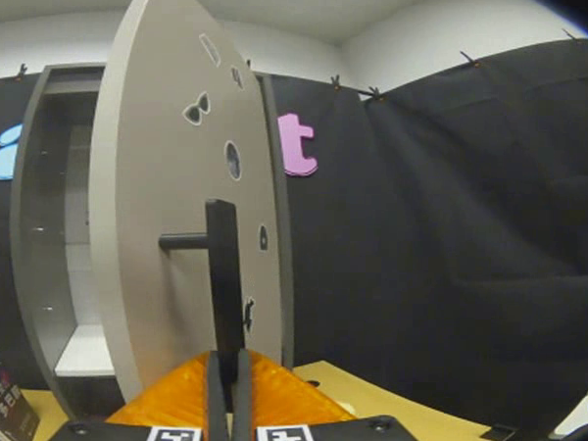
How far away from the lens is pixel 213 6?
2373 millimetres

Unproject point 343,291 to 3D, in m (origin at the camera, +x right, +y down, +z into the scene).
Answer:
(0.188, 0.294, 1.149)

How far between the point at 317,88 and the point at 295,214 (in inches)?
27.06

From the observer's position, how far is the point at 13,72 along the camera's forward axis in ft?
4.44

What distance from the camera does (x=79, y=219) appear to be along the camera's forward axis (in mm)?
649

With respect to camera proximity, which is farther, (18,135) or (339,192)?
(339,192)

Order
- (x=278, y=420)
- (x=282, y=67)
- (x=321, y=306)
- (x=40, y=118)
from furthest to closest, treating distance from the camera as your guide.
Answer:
(x=282, y=67)
(x=321, y=306)
(x=40, y=118)
(x=278, y=420)

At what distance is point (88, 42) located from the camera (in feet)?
5.57

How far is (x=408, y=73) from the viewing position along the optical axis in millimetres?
2566

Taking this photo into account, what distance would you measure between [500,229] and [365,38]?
308.1 cm

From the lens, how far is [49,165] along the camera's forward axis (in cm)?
49.5

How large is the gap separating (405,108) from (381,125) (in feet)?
0.54

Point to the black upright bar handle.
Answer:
(223, 272)

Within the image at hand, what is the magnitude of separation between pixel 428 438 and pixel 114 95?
2.671 ft

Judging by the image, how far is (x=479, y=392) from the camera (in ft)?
2.92

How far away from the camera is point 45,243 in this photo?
0.48m

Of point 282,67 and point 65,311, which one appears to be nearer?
point 65,311

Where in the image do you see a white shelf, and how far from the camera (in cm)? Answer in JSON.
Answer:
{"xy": [83, 353], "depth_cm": 46.6}

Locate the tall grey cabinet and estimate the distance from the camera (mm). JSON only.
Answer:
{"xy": [37, 224], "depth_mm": 441}

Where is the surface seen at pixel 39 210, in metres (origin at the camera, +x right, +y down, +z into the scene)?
(-0.455, -0.033, 0.450)

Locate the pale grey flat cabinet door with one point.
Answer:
[161,203]
